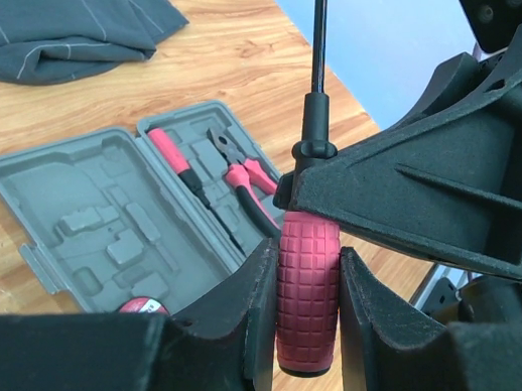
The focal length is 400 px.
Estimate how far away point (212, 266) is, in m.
0.378
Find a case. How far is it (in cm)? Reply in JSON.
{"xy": [118, 231], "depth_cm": 34.1}
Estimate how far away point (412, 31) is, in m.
0.654
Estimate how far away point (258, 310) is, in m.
0.084
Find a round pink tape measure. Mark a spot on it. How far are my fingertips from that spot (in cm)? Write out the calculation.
Where the fingertips would meet: at (309, 254), depth: about 14.9 cm
Round pink tape measure: at (145, 302), depth: about 31.6 cm
Ahead = object depth - fingertip depth = 31.6 - 14.9 = 16.7 cm
Right of the fingertips: about -13.3 cm
Down from the fingertips: about 6.0 cm
Total distance = sqrt(ahead^2 + right^2 + down^2) = sqrt(16.7^2 + (-13.3)^2 + 6.0^2) = 22.2 cm
